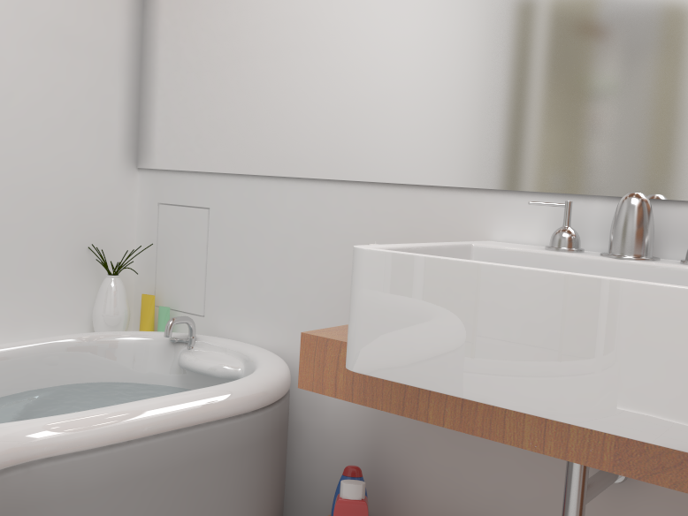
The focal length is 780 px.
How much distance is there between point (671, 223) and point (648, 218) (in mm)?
94

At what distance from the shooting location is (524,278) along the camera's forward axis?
3.82 ft

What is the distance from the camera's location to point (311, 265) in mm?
2133

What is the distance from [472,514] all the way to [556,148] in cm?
87

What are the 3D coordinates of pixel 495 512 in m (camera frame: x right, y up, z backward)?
(0.35, -0.59, -1.82)

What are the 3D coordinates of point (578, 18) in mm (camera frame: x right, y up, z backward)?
(497, 506, -1649)

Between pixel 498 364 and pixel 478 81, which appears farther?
pixel 478 81

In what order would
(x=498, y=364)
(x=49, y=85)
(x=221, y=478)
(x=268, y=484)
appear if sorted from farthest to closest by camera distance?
(x=49, y=85), (x=268, y=484), (x=221, y=478), (x=498, y=364)

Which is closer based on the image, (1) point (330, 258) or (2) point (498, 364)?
(2) point (498, 364)

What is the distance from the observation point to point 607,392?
1095 mm

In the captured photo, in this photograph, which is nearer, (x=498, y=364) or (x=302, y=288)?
(x=498, y=364)

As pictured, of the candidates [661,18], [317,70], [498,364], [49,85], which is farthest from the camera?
[49,85]

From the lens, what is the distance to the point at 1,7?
7.06ft

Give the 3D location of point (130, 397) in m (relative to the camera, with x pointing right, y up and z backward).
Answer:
(-0.57, -0.37, -2.10)

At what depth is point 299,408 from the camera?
2178mm

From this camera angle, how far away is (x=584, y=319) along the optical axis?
1111mm

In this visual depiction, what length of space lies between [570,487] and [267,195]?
1.17m

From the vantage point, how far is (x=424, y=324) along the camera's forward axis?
1.27 metres

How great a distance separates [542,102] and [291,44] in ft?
2.50

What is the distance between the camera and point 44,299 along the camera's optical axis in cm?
235

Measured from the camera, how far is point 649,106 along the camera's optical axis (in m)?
1.57

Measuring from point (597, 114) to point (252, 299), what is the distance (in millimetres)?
1106

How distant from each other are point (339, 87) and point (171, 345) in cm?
88
